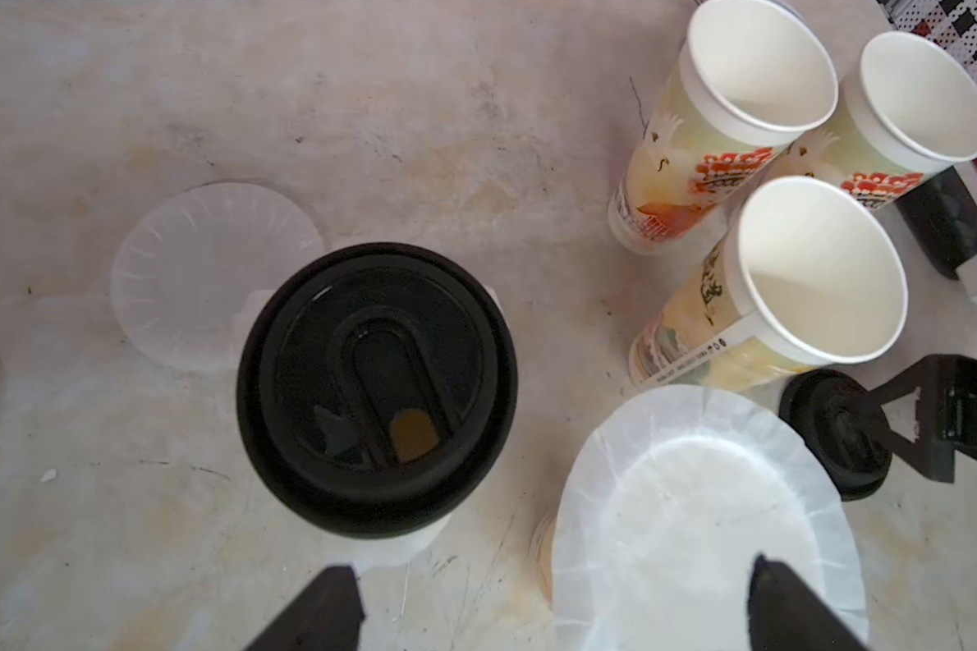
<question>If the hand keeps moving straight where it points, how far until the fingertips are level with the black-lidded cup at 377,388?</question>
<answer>The black-lidded cup at 377,388: 76 mm.</answer>
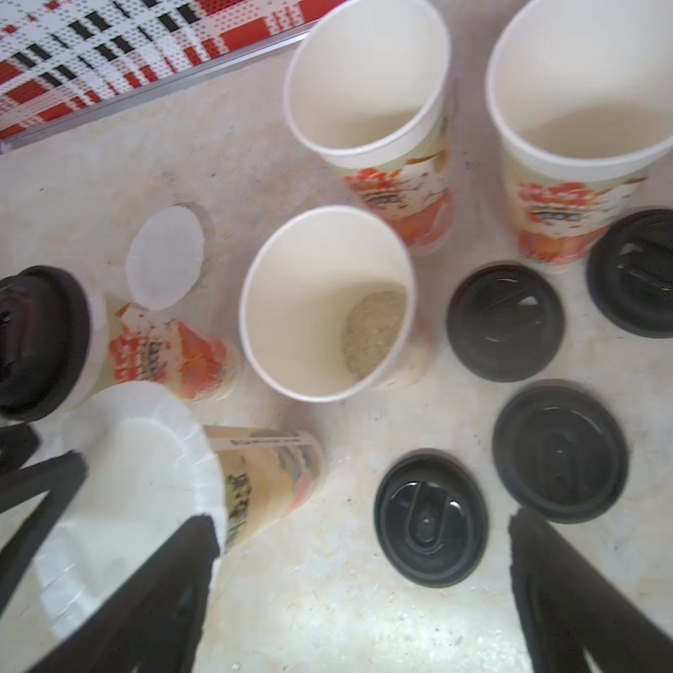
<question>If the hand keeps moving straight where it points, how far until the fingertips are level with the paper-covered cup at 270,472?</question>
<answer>The paper-covered cup at 270,472: 115 mm.</answer>
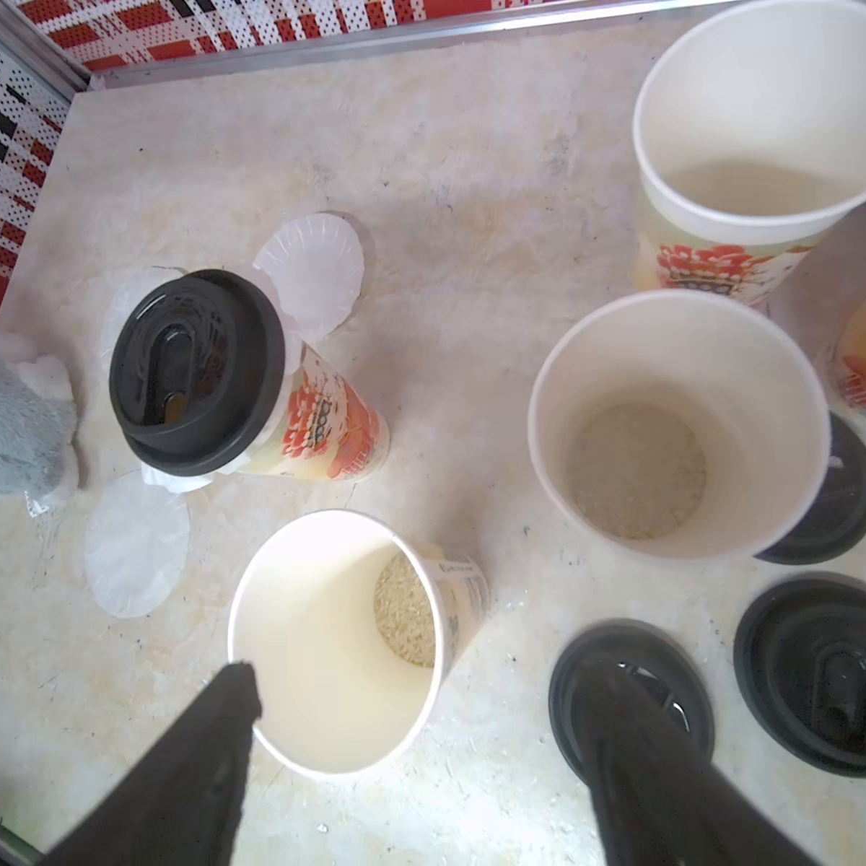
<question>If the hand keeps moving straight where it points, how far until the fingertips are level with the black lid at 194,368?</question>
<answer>The black lid at 194,368: 131 mm.</answer>
